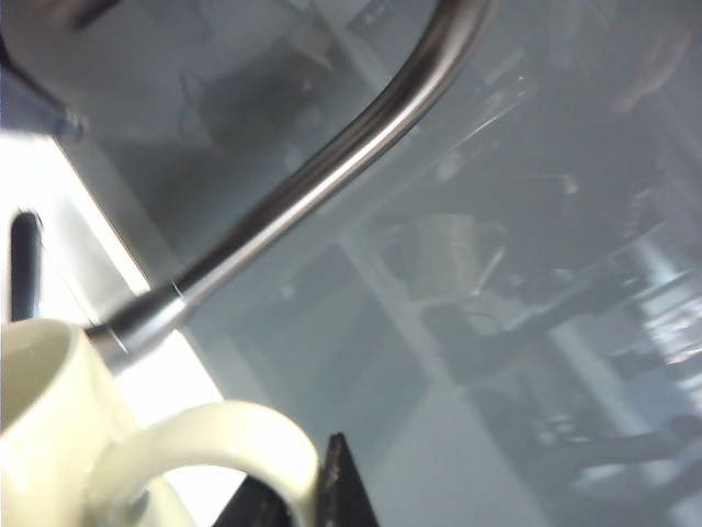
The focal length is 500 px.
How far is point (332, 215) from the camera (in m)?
0.356
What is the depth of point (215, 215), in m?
0.386
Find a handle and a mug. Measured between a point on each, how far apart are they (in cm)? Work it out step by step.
Handle: at (249, 438), depth ≈ 7.6 cm
Mug: at (105, 478), depth ≈ 7.9 cm
Difference across the image ≈ 2.4 cm
Depth difference = 7.9 − 7.6 = 0.3 cm
Straight-line distance = √(difference across the image² + depth difference²) = √(2.4² + 0.3²) = 2.4 cm
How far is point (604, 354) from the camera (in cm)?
31.4
